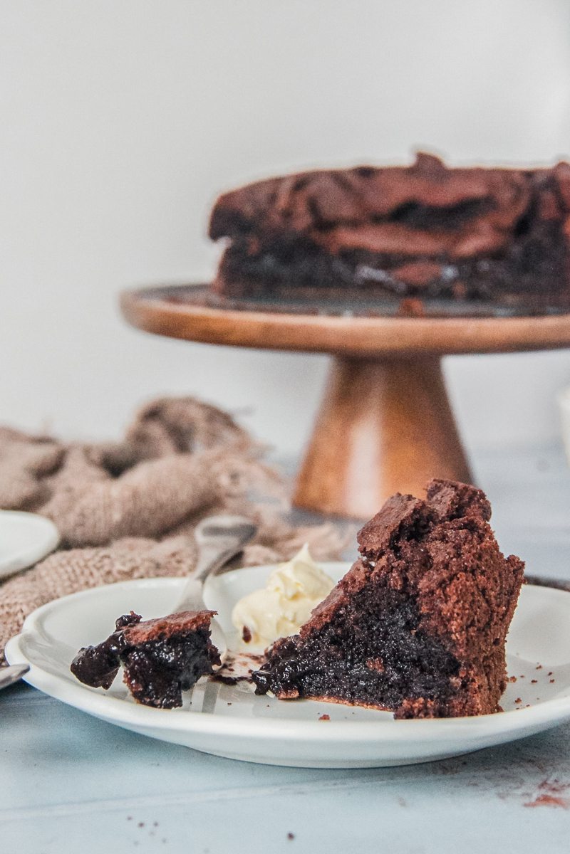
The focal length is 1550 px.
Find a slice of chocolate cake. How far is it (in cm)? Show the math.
Position in the image: (410, 615)
Endpoints: (281, 697), (494, 536)
Apparent size = √((494 - 281)² + (697 - 536)²) = 267 px
Physical size ≈ 8.3 cm
Depth = focal length · physical size / apparent size = 1550 · 8.3 / 267 = 48.2 cm
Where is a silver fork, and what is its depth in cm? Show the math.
Position in the image: (212, 559)
Endpoints: (222, 660), (227, 513)
Apparent size = √((227 - 222)² + (660 - 513)²) = 147 px
Physical size ≈ 5.8 cm
Depth = focal length · physical size / apparent size = 1550 · 5.8 / 147 = 61.2 cm
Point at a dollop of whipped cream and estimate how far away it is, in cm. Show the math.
Position in the image: (281, 601)
Endpoints: (242, 638), (318, 567)
Apparent size = √((318 - 242)² + (638 - 567)²) = 104 px
Physical size ≈ 3.6 cm
Depth = focal length · physical size / apparent size = 1550 · 3.6 / 104 = 53.7 cm
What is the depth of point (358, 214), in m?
0.792
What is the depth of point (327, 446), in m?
0.765
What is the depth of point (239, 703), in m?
0.477
